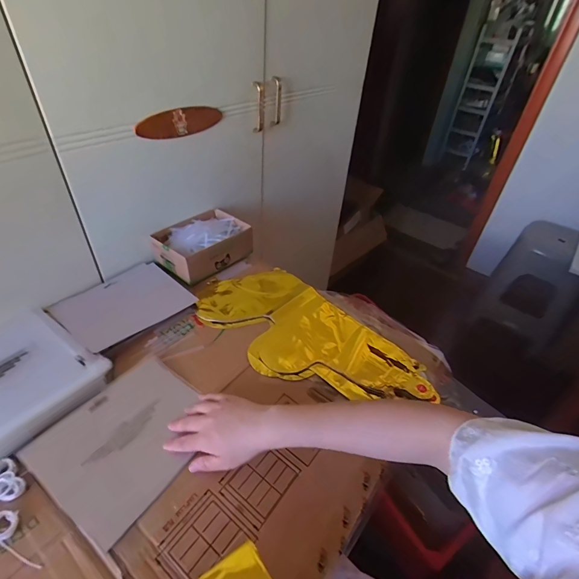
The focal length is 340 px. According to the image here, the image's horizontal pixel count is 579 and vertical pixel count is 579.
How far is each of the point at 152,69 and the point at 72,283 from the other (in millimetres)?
531

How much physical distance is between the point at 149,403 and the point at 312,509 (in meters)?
0.263

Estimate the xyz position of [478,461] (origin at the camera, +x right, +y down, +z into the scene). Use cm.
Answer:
(17.6, 16.0, 32.0)

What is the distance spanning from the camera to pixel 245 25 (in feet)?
2.354

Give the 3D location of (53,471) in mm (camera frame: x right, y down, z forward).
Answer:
(-280, 216, 406)

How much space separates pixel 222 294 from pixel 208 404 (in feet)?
0.934

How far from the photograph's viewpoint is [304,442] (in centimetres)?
40.2

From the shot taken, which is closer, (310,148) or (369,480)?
(369,480)

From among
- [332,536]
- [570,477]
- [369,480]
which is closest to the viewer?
[570,477]

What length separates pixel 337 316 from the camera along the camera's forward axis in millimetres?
670

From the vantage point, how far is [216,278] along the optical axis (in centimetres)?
73.5

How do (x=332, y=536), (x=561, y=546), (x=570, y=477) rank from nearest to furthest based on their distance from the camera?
(x=561, y=546)
(x=570, y=477)
(x=332, y=536)

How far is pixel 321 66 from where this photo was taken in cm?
108.9

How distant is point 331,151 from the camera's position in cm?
128.0

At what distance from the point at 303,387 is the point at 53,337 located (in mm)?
408

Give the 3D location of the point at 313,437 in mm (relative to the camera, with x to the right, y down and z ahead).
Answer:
(28, 173, 401)

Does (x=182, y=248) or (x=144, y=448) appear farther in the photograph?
(x=182, y=248)

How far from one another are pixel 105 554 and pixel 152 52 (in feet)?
3.029

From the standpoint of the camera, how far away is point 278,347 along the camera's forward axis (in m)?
0.598

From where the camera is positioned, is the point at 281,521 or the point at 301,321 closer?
the point at 281,521

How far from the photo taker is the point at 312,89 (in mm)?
1153

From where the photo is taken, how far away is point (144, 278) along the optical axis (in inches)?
27.18

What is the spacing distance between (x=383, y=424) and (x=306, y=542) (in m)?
0.163
